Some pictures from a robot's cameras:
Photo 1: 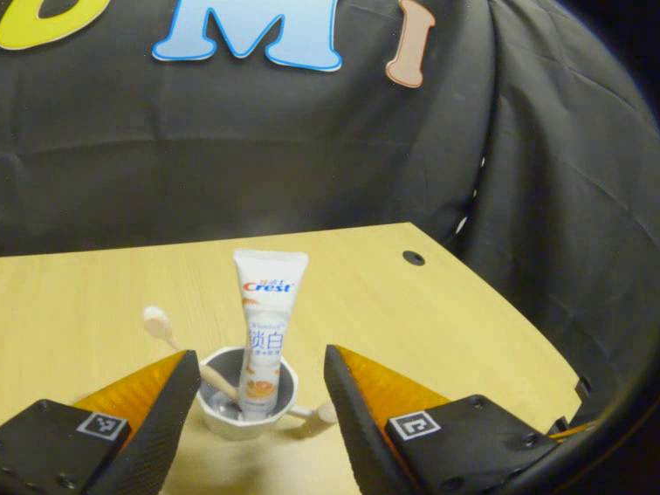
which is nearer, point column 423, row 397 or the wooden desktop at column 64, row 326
point column 423, row 397
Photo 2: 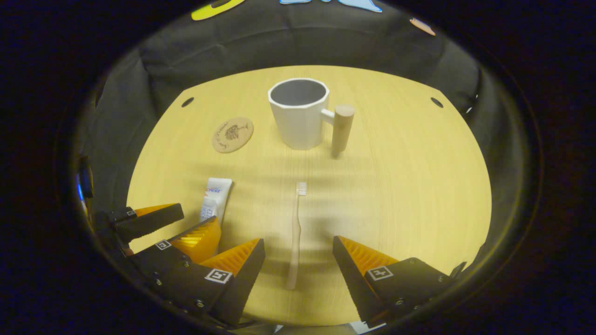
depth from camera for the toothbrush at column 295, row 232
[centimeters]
19.4
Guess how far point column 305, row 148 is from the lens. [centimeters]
24.5
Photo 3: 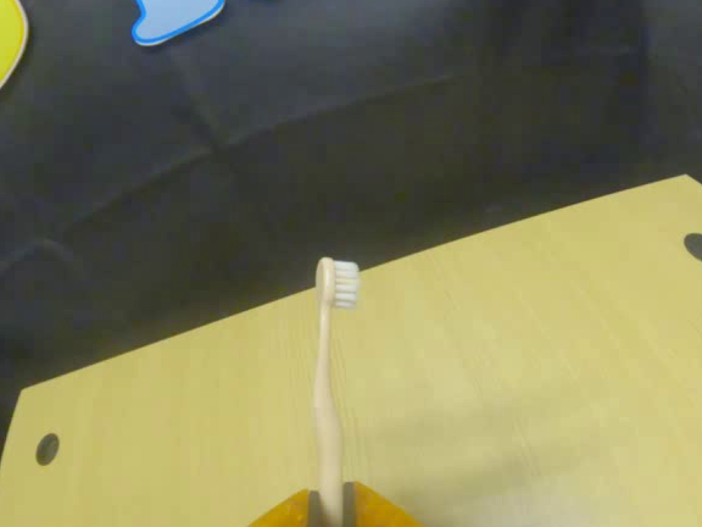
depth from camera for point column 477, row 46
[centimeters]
37.4
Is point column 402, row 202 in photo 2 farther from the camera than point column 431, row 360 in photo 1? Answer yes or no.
No.
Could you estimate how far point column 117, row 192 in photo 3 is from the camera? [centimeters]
42.6
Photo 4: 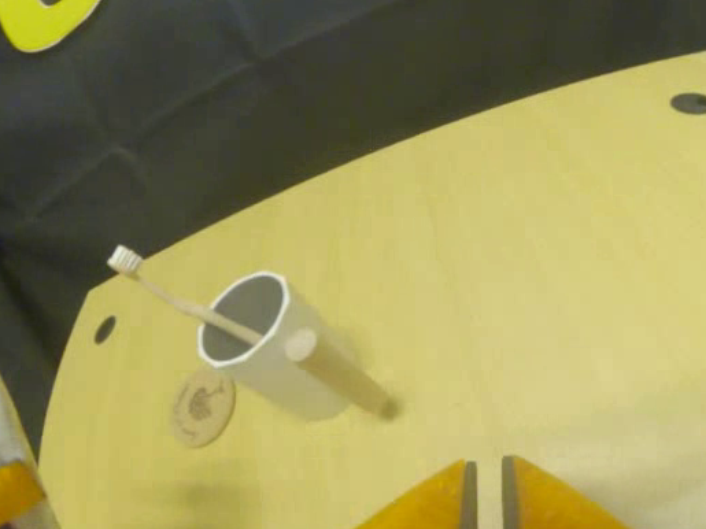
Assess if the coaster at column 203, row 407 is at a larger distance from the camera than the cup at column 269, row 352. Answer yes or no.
Yes.
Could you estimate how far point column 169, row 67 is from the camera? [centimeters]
57.5
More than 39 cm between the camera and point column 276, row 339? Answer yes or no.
No.
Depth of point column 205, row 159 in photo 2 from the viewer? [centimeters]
26.2
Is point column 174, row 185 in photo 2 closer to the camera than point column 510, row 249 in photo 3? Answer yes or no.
Yes.
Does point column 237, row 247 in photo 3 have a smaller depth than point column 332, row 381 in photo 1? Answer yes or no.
No.
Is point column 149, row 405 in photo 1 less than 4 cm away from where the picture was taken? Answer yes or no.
No.
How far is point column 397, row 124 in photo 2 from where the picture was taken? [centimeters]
25.5
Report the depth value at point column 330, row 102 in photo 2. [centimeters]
29.7
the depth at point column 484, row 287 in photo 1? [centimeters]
61.9
